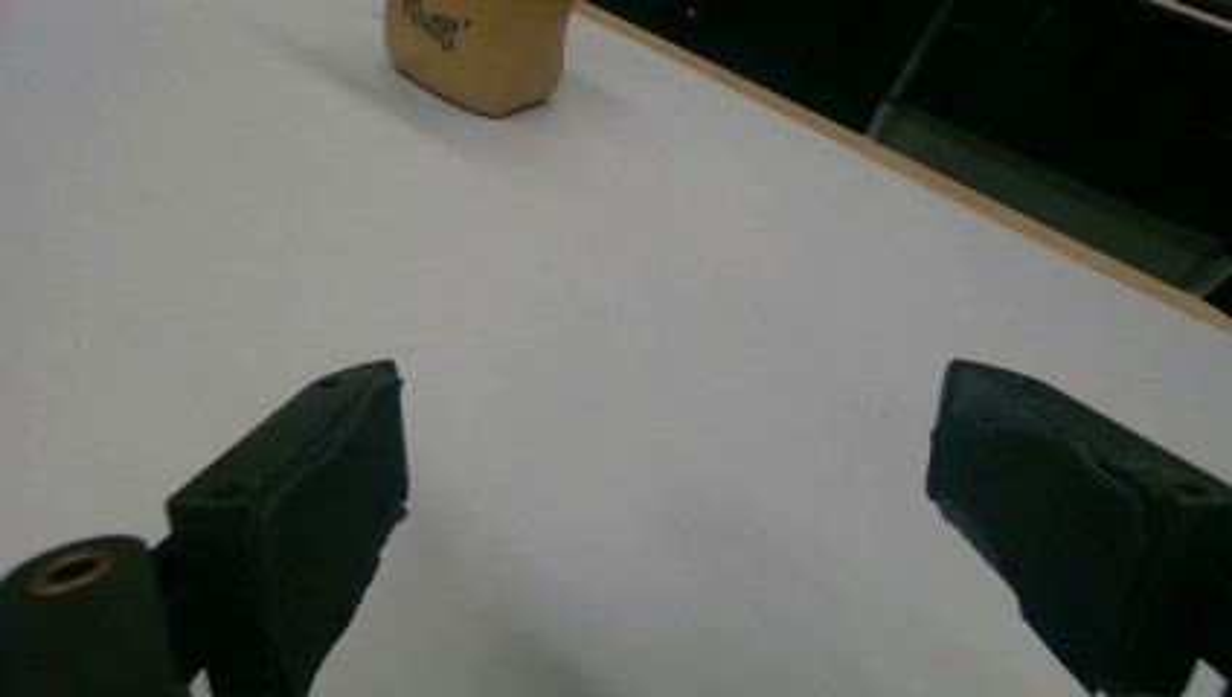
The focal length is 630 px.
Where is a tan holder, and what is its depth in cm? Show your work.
Position in the image: (480, 50)
Opposite edges: (390, 59), (562, 59)
Apparent span = 562 - 390 = 172 px
Real span ~ 8.1 cm
Depth = focal length * real span / apparent span = 630 * 8.1 / 172 = 29.7 cm
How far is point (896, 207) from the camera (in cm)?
33.6
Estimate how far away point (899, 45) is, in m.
1.420
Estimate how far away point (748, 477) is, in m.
0.175
